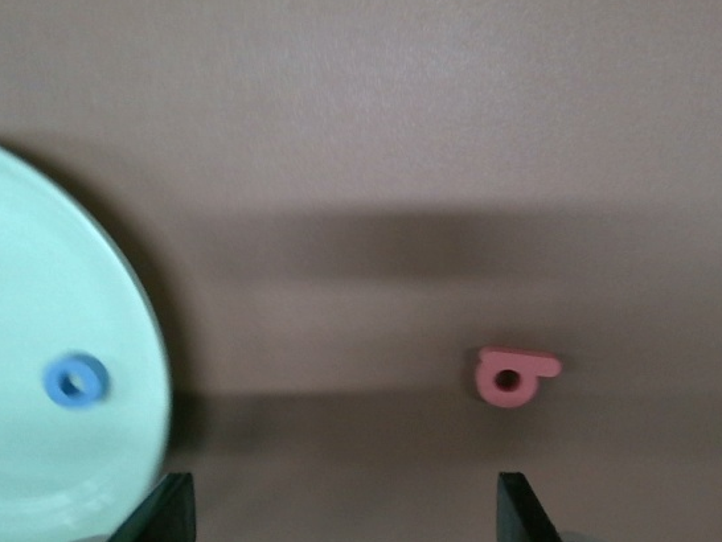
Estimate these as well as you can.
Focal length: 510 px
Checking point x=454, y=246 against the green plate near x=19, y=497, the one with less depth is point x=454, y=246.
Judging by eye, point x=160, y=210 is 21.5cm from the camera.
The distance between the camera and point x=615, y=61 comes out to 19.0cm.
From the viewpoint of this photo, point x=623, y=32 is 18.7cm away.
The camera sees point x=700, y=462 at a depth of 22.0cm.
Along the camera's viewing axis, point x=61, y=426 is 23.4cm out.
The camera is separated from point x=139, y=70 by 20.4cm.
The Euclidean distance from the green plate near x=19, y=497 to point x=623, y=32 measures 32.7cm.
